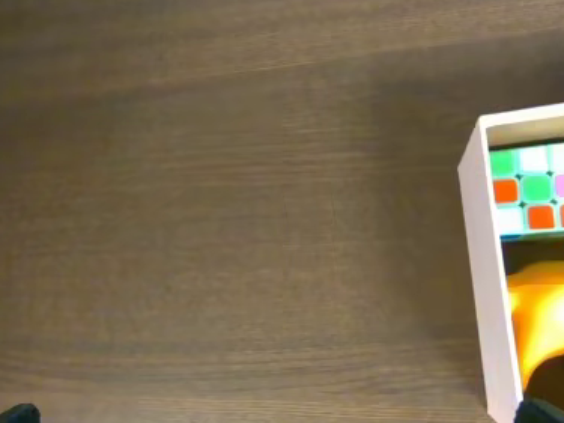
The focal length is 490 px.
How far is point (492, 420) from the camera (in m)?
0.351
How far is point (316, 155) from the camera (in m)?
0.407
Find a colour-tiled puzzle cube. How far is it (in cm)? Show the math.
Location: (539, 172)
Edges: (534, 146), (544, 234)
Size in pixels = sqrt((544 - 534)**2 + (234 - 146)**2) = 89 px
Real size ~ 5.7 cm
Depth = focal length * real size / size in pixels = 490 * 5.7 / 89 = 31.4 cm
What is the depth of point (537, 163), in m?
0.310
